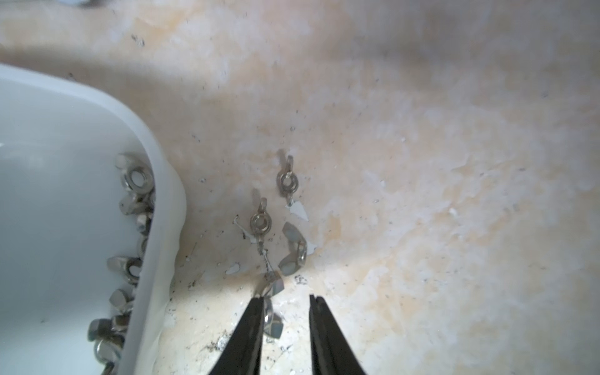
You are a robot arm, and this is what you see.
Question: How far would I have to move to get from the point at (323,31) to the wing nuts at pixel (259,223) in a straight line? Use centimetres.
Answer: 17.0 centimetres

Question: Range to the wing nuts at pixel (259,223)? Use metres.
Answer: 0.159 metres

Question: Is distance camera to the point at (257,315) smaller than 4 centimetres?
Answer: nope

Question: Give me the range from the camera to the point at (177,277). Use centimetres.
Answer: 14.8 centimetres

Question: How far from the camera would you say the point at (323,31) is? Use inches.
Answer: 7.5 inches

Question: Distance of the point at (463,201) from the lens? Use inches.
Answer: 7.5 inches

